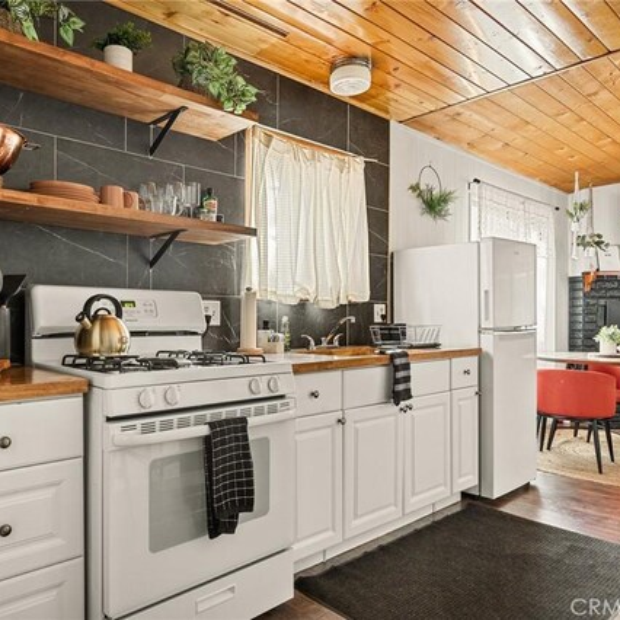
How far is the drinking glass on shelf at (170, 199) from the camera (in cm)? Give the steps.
Endpoints: (171, 183), (171, 214)
Actual size ≈ 13.8 cm
Size in pixels = 214 - 183 = 31 px
Focal length ≈ 550 px
Depth = focal length * actual size / size in pixels = 550 * 13.8 / 31 = 244.8 cm
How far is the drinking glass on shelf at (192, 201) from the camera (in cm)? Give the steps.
Endpoints: (194, 181), (193, 217)
Actual size ≈ 16.5 cm
Size in pixels = sqrt((194 - 193)^2 + (217 - 181)^2) = 36 px
Depth = focal length * actual size / size in pixels = 550 * 16.5 / 36 = 252.1 cm
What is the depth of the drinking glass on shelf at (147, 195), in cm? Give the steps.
Endpoints: (146, 181), (152, 212)
Actual size ≈ 13.5 cm
Size in pixels = sqrt((152 - 146)^2 + (212 - 181)^2) = 32 px
Depth = focal length * actual size / size in pixels = 550 * 13.5 / 32 = 232.0 cm
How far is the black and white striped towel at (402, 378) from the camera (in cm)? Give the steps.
Endpoints: (397, 351), (399, 405)
Actual size ≈ 26.7 cm
Size in pixels = sqrt((399 - 397)^2 + (405 - 351)^2) = 54 px
Depth = focal length * actual size / size in pixels = 550 * 26.7 / 54 = 271.9 cm
